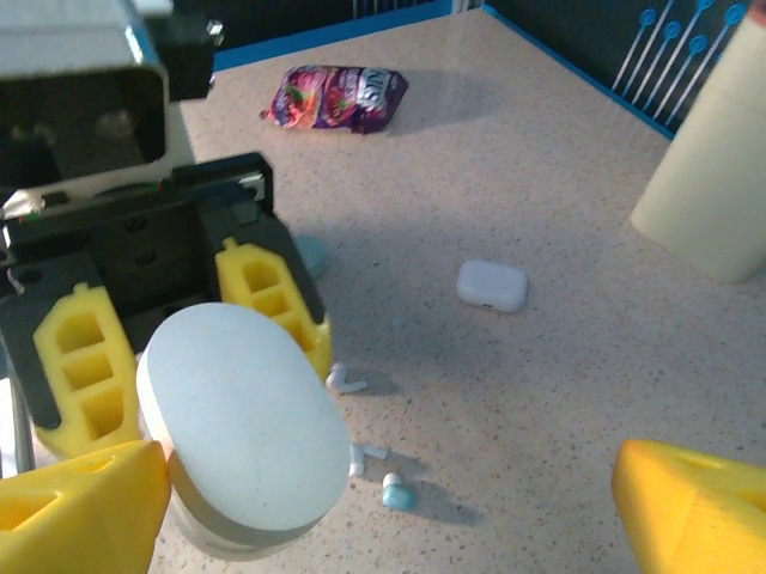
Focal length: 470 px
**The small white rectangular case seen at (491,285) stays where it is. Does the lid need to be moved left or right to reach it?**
Right.

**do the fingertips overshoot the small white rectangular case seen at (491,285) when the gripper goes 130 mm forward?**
No.

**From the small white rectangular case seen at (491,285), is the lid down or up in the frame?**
Down.

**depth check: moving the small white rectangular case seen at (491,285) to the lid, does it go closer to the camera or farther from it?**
Closer.

